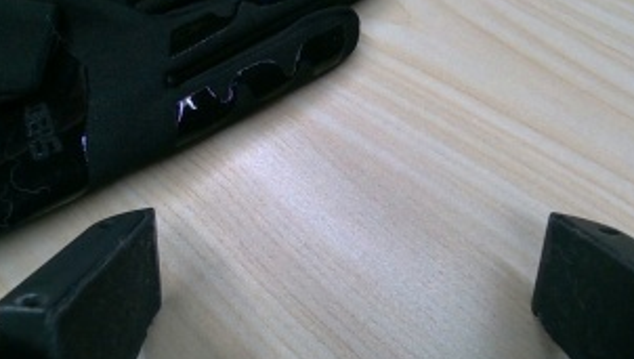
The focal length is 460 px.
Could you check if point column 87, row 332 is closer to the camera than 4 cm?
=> no
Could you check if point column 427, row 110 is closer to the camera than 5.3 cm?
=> no
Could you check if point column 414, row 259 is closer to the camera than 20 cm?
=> yes
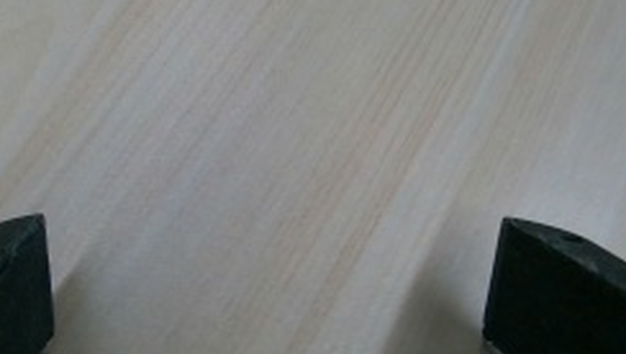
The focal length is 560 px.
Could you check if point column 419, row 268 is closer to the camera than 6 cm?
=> no
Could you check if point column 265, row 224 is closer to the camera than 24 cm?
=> yes
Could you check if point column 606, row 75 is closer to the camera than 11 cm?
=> no
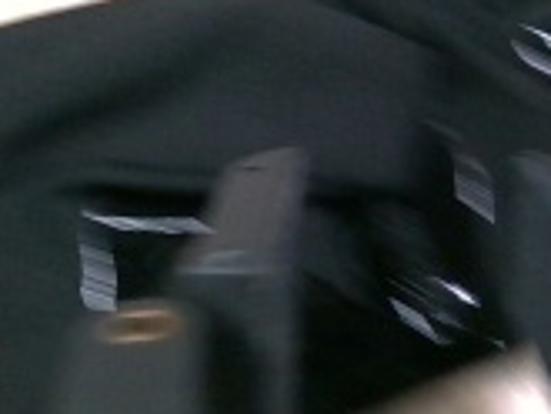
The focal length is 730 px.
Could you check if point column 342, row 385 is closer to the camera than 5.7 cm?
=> no
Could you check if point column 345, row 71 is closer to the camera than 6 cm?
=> no
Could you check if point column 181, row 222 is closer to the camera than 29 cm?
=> yes
